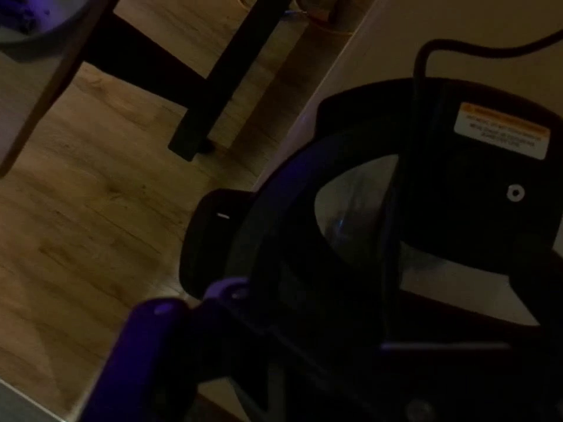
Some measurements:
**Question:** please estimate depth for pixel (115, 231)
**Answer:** ~135.8 centimetres

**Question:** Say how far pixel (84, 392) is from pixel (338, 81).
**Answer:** ~136.3 centimetres

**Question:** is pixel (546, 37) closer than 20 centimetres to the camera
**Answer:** No

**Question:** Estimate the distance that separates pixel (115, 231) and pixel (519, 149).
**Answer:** ~130.4 centimetres

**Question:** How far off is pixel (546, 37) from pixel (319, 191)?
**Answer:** ~37.0 centimetres

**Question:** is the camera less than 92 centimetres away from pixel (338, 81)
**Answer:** Yes

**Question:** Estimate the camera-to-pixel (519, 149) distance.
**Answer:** ~21.9 centimetres

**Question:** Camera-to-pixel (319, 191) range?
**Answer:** ~24.8 centimetres

